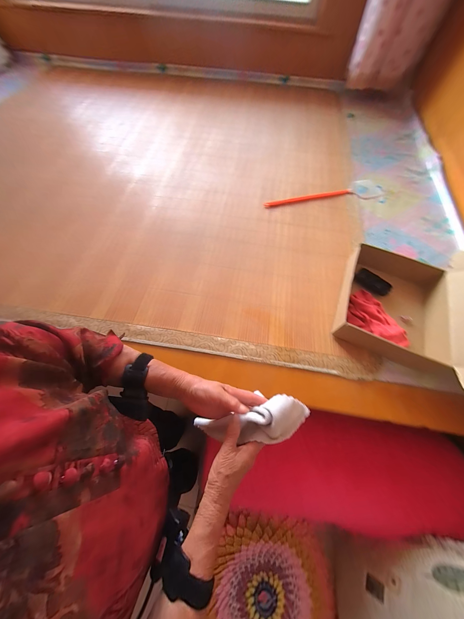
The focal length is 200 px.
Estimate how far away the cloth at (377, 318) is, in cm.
60.2
